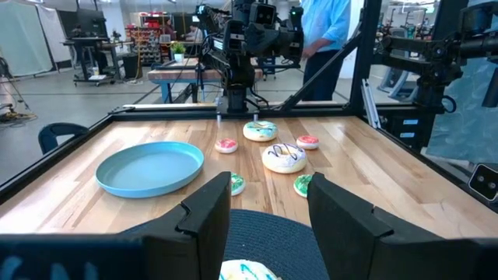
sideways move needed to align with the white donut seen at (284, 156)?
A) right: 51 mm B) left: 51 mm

A) right: 51 mm

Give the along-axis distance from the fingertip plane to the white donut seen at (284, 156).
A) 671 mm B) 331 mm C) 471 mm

B) 331 mm

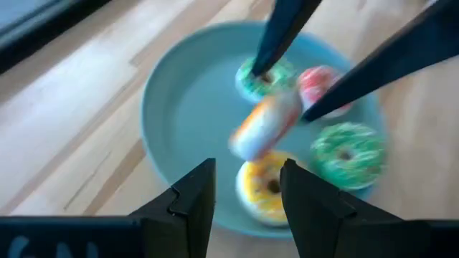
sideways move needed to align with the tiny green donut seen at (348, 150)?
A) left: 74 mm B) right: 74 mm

B) right: 74 mm

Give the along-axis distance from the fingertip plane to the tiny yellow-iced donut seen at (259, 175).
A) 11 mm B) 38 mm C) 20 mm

B) 38 mm

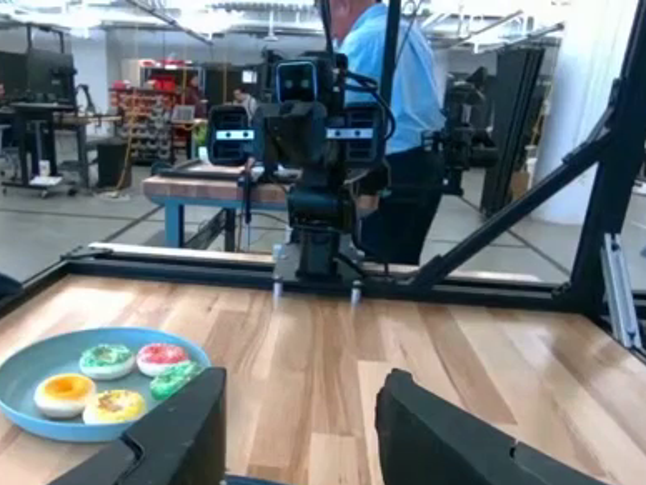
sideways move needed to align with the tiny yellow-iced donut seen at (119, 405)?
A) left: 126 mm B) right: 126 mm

A) left: 126 mm

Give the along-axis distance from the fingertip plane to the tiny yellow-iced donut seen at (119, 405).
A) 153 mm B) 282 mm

B) 282 mm

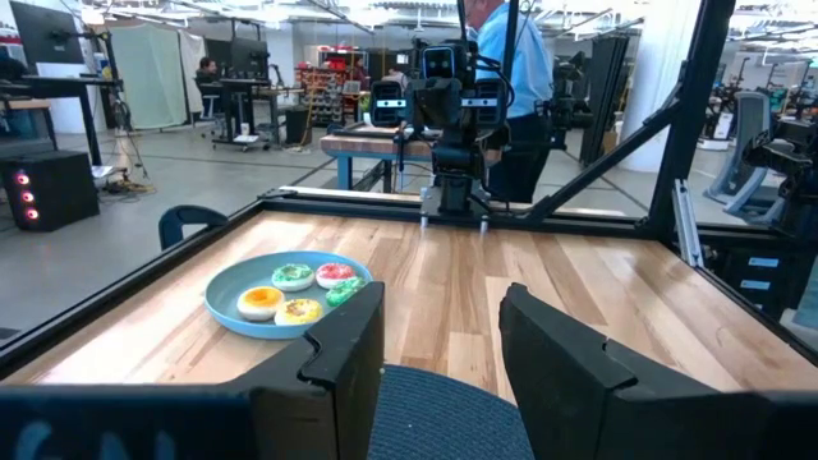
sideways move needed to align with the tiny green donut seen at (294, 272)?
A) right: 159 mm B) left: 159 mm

B) left: 159 mm

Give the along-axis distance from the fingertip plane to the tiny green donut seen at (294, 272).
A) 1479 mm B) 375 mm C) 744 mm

B) 375 mm

